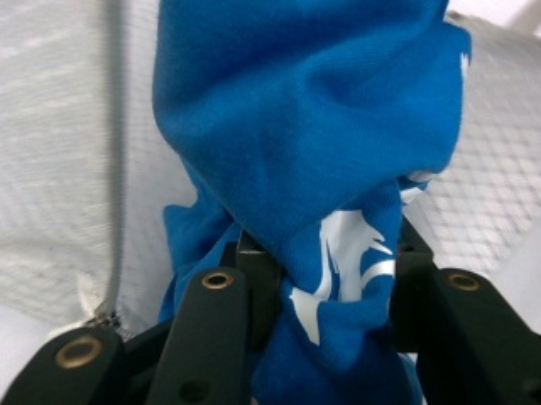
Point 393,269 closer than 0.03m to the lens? No.
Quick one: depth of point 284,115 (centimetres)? 6.6cm.
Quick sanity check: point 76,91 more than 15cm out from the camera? Yes.
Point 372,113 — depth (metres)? 0.070m.
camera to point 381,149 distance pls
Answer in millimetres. 69mm.
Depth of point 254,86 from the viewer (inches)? 2.7in.
